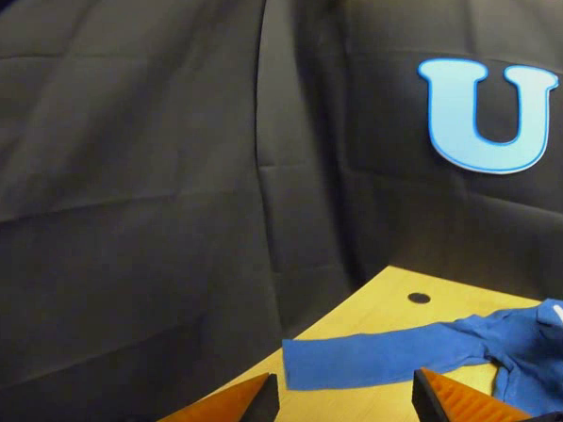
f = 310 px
Q: Of the spot at (558, 96) and the spot at (250, 81), which has the smaller depth?
A: spot at (558, 96)
